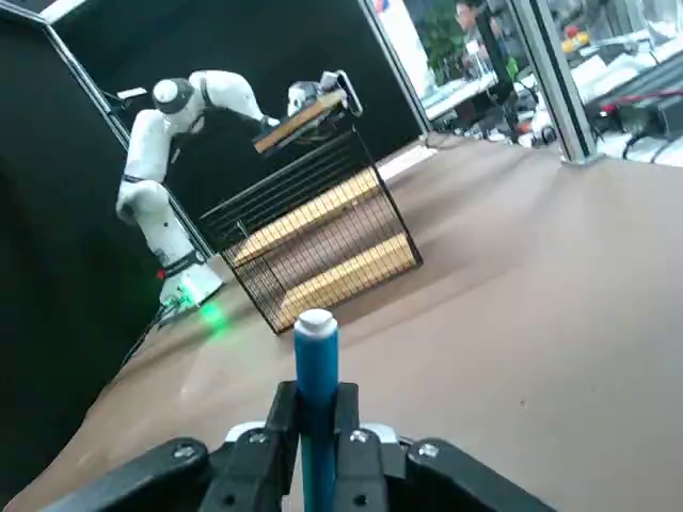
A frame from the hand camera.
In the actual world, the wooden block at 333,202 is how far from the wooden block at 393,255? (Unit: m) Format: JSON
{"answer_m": 0.166}

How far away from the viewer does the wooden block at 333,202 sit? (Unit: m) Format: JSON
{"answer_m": 0.681}

